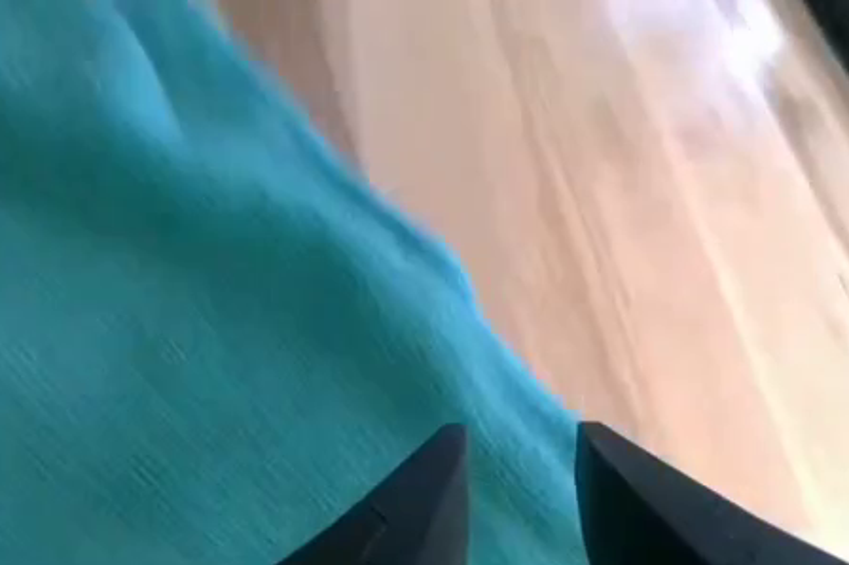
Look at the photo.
(1) Along the approach direction, how far is the teal towel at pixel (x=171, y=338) past the fingertips?
Solution: 35 mm
(2) Is the gripper more to the left than the teal towel is? Yes or no?
Solution: No
(3) How far vertically does the teal towel sit from the gripper's forward line, in the gripper's own frame?
Solution: Up 8 mm
